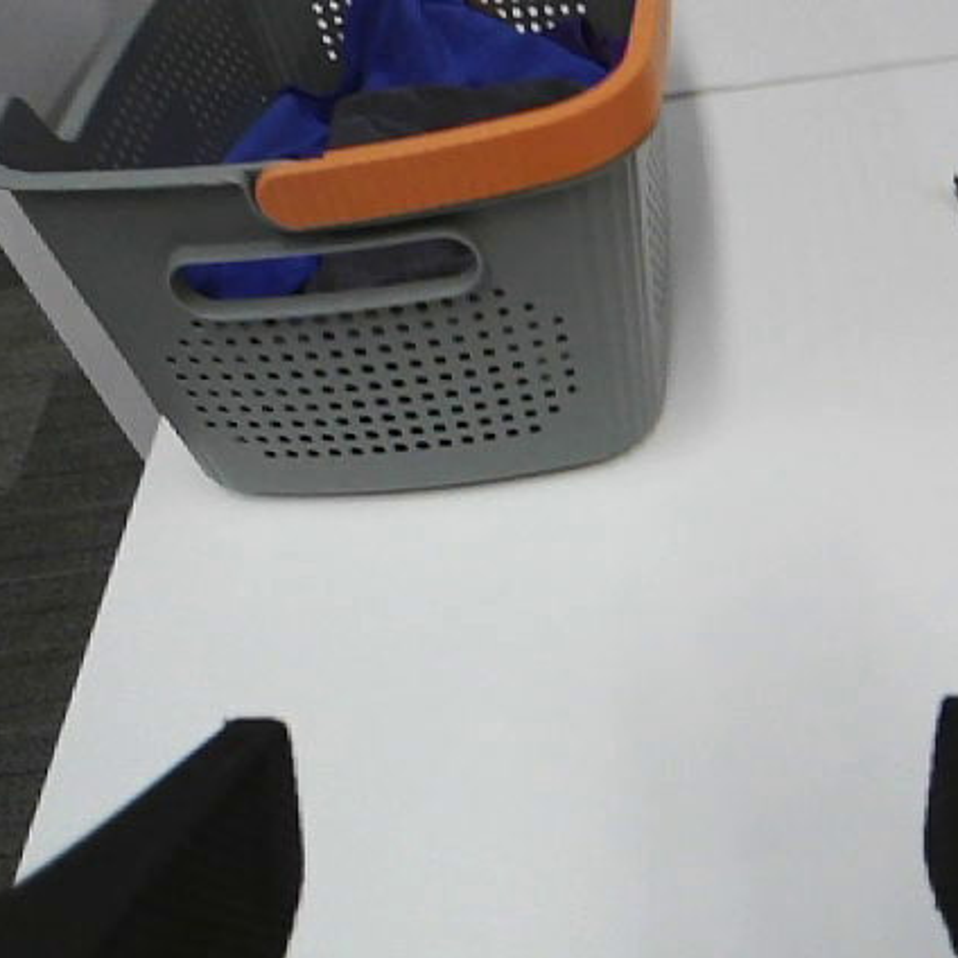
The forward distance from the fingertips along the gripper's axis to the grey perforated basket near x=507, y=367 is 35.5 centimetres.
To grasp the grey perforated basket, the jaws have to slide left.
